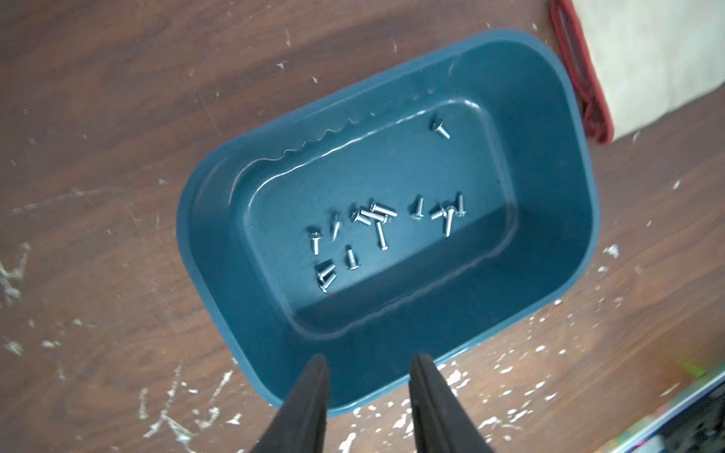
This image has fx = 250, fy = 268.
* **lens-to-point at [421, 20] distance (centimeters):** 19.9
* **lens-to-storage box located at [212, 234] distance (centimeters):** 16.0
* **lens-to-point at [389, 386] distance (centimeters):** 15.3
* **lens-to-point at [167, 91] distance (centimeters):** 17.9
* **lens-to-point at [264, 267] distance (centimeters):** 20.1
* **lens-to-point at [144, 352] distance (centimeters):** 19.7
